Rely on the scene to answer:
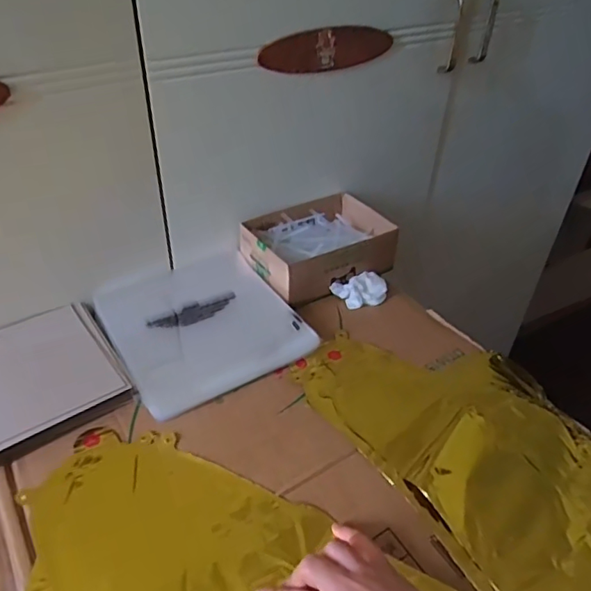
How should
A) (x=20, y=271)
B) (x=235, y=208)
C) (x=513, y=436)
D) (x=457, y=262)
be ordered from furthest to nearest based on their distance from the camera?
(x=457, y=262) > (x=235, y=208) > (x=20, y=271) > (x=513, y=436)

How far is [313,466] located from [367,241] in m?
0.320

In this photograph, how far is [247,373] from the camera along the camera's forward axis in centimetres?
59.1

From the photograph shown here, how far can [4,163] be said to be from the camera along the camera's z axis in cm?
64.3

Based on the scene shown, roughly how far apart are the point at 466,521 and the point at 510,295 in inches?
37.10

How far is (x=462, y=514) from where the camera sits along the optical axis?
466mm

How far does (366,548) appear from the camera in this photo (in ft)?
1.381

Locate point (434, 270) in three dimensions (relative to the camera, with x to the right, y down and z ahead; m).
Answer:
(0.359, -0.064, 1.377)

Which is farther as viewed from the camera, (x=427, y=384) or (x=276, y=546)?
(x=427, y=384)

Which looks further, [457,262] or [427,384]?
[457,262]

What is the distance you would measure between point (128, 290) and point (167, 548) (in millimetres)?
349

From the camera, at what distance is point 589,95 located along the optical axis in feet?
3.411

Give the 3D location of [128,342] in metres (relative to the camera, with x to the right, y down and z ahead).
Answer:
(-0.192, 0.054, 0.610)

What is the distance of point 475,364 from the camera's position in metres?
0.610

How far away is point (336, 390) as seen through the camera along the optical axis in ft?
1.892

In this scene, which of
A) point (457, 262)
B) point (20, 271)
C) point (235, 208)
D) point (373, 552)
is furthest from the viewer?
point (457, 262)

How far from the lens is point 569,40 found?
3.345ft

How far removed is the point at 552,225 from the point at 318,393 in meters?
0.870

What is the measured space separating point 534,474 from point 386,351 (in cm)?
20.4

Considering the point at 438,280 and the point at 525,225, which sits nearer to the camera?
the point at 525,225

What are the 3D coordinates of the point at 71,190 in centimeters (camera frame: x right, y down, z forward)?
(-29.1, -13.7, 68.9)

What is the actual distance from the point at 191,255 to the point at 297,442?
12.71 inches

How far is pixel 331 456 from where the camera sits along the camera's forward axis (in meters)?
0.510
